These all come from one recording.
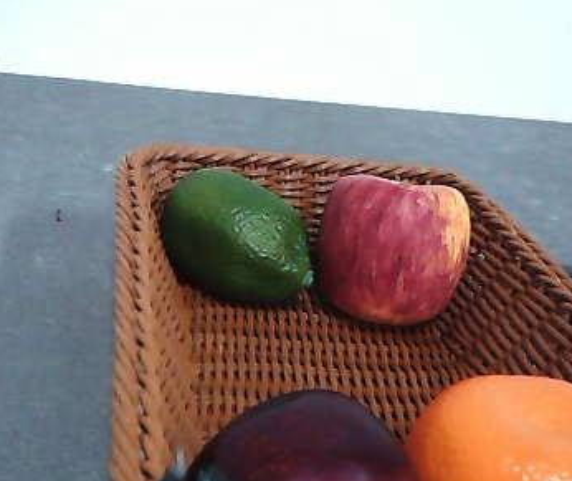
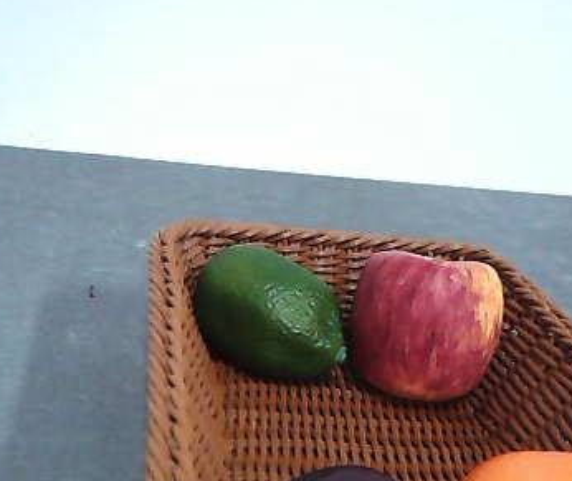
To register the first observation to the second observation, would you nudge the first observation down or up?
Down
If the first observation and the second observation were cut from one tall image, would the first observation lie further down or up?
Down
